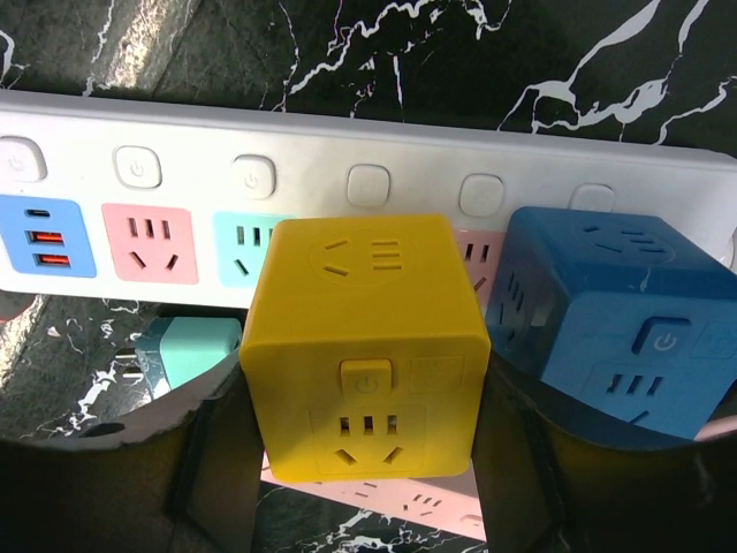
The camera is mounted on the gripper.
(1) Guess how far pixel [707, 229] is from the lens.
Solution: Its depth is about 6.8 inches.
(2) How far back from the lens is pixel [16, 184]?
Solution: 6.5 inches or so.
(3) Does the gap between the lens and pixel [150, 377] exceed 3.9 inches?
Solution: yes
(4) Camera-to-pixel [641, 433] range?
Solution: The camera is 2.6 inches from pixel [641, 433].
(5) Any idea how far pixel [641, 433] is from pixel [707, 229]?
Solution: Roughly 5.7 inches.
